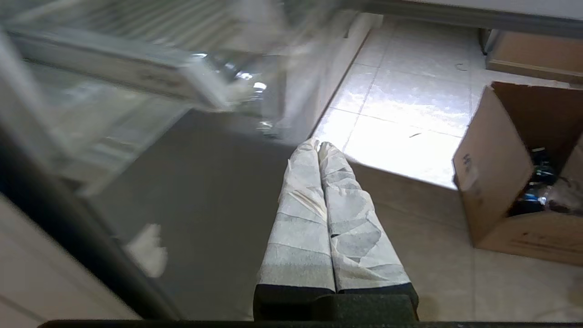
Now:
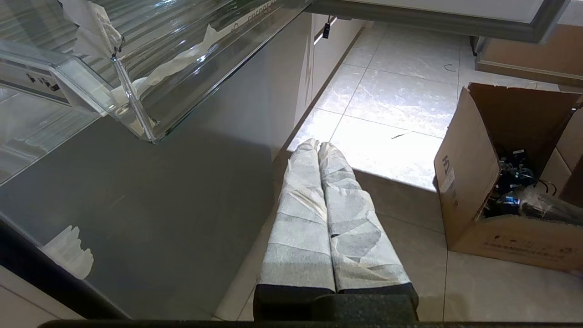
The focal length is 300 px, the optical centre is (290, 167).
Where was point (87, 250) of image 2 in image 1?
[163, 248]
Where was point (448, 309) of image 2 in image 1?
[478, 305]
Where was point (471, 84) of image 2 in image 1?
[493, 83]
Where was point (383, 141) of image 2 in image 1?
[401, 140]
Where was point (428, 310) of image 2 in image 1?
[458, 306]
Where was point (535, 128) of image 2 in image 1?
[555, 126]
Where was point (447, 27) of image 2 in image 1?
[503, 26]
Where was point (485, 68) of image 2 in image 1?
[496, 67]
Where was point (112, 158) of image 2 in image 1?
[187, 156]
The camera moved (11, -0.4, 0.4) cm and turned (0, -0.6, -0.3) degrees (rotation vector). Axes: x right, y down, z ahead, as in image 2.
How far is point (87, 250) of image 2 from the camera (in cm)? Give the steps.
Match in image 1: (163, 248)
Lens distortion: small
With the camera's turn undone = (163, 248) rotated by (0, 0.6, 0.3) degrees = (166, 247)
Parallax in x = 166 - 87 = 79 px
Pixels from centre = 166 - 290 = -124 px
Depth = (focal length · move right - pixels from centre · move ahead) / parallax = (300 · 11 - (-124) · 0.4) / 79 = (3300 - (-49.6)) / 79 = 3349.6 / 79 = 42.4 cm
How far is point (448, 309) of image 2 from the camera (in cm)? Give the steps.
Match in image 1: (478, 305)
Lens distortion: small
With the camera's turn undone = (478, 305) rotated by (0, 0.6, 0.3) degrees = (482, 307)
Parallax in x = 482 - 448 = 34 px
Pixels from centre = 482 - 290 = 192 px
Depth = (focal length · move right - pixels from centre · move ahead) / parallax = (300 · 11 - 192 · 0.4) / 34 = (3300 - 76.8) / 34 = 3223.2 / 34 = 94.8 cm
